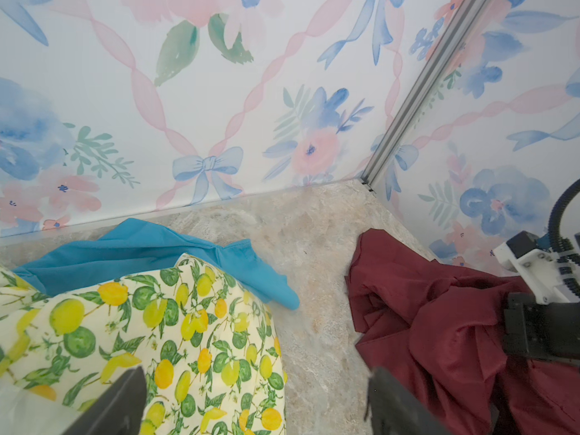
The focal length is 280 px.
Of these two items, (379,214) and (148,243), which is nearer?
(148,243)

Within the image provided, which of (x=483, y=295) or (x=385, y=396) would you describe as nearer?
(x=385, y=396)

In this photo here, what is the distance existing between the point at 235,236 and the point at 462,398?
1.284 feet

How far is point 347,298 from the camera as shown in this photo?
0.516 metres

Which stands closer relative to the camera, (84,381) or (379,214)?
(84,381)

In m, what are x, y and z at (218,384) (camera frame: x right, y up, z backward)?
(-0.080, -0.172, -0.296)

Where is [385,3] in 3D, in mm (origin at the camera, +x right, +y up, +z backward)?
(161, 347, -517)

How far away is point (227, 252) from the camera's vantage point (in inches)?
16.93

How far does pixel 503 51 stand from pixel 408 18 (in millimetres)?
199

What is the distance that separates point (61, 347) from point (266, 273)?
0.301 metres

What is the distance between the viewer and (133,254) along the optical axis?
372mm

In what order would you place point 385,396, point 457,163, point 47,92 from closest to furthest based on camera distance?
point 385,396 < point 47,92 < point 457,163

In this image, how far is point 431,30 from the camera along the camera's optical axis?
2.047 feet

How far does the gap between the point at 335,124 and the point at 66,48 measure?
506 millimetres

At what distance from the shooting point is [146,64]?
358mm

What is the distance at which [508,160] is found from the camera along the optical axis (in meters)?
0.624

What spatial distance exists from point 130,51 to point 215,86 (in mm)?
128

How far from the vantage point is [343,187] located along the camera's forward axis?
2.501ft

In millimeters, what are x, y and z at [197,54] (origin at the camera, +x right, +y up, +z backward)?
(-134, 217, -389)

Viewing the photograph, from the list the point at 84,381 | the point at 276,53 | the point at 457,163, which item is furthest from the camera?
the point at 457,163

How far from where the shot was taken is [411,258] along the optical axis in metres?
0.560

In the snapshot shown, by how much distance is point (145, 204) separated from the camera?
496 millimetres

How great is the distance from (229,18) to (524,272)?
0.499m
